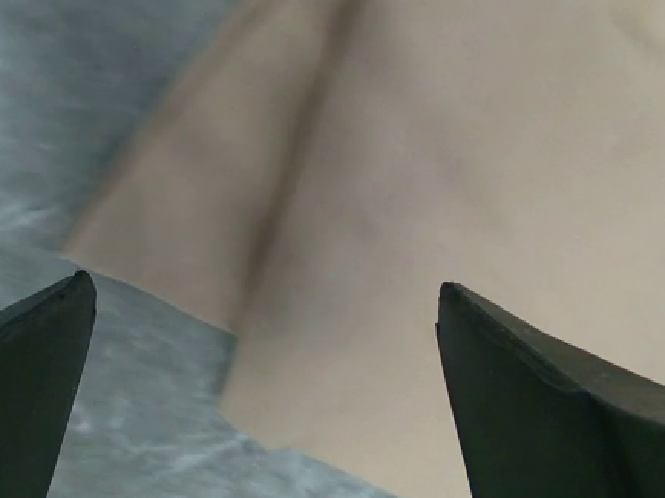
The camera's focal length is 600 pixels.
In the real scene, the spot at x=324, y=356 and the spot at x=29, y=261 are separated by 12 cm, point to point.
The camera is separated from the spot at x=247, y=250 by 21 cm.
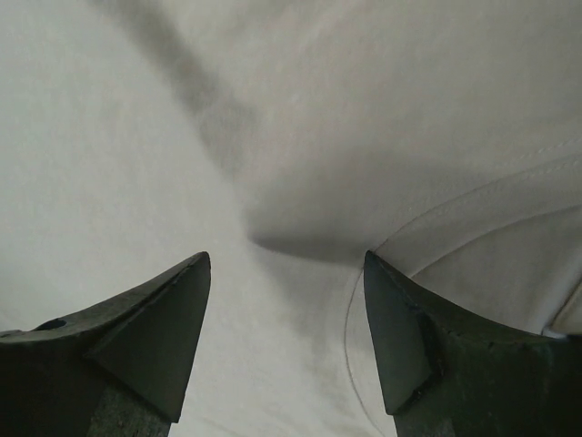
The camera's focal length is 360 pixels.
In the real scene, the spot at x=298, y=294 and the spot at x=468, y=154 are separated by 10 cm, point to point.
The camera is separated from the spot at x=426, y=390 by 8 cm.
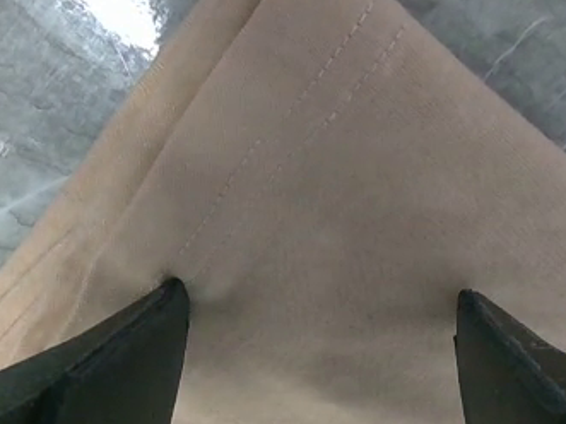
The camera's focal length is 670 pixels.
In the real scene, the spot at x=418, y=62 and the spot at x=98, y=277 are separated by 8 cm, point to point.
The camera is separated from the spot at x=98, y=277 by 16 cm.
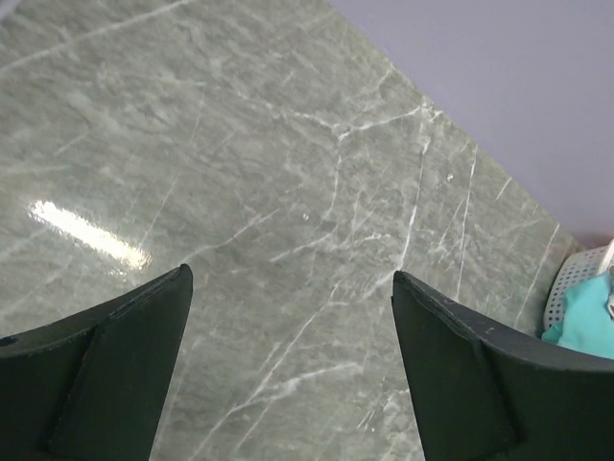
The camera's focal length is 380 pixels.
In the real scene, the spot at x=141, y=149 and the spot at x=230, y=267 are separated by 14 cm, point to point.
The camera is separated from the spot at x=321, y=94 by 46 cm.
